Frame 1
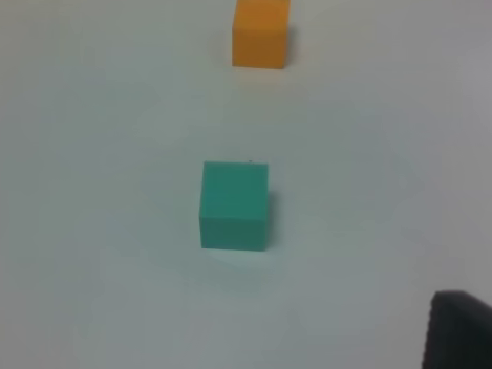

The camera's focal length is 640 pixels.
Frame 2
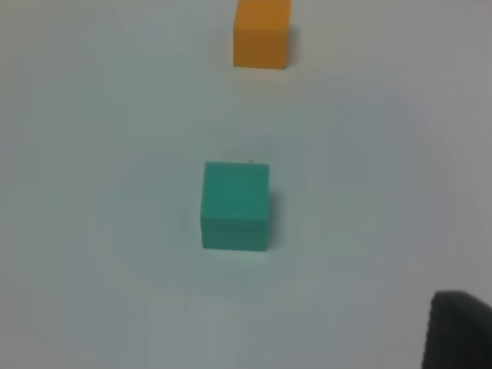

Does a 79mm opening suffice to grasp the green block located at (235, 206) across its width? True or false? true
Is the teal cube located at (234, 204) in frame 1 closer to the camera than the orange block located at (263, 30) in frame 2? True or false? true
